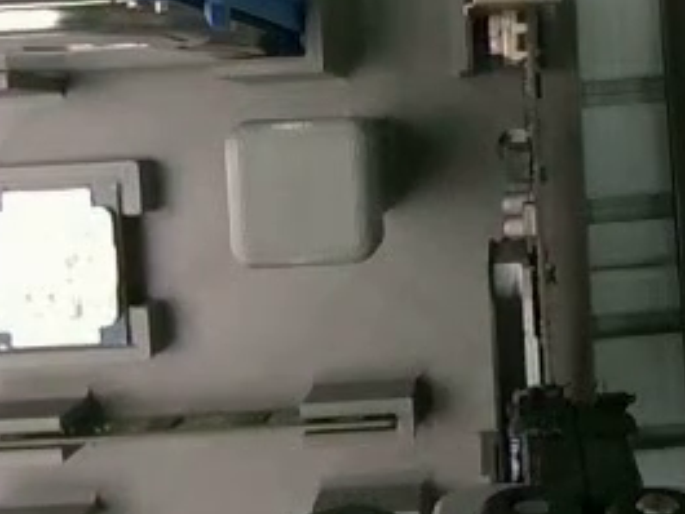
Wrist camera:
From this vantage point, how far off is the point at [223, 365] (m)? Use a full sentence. The photo places the point at [223, 365] at a depth of 0.360 m.
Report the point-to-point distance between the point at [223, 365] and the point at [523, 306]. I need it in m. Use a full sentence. The 3D distance between the point at [223, 365] and the point at [523, 306] comes to 0.128 m.
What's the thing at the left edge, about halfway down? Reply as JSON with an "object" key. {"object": "shiny, squarish metal-topped part that looks like a CPU, in a grey holder"}
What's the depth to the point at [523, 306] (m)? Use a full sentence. Along the camera's viewing axis, the point at [523, 306] is 0.268 m out.
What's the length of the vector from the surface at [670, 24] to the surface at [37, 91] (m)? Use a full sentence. The surface at [37, 91] lies at a distance from the surface at [670, 24] of about 0.205 m.
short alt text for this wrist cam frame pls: Grey fixture board holding computer parts
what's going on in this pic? A close view down onto a grey surface with raised holders, some of them holding what look like computer parts, and a rounded grey block near the middle.
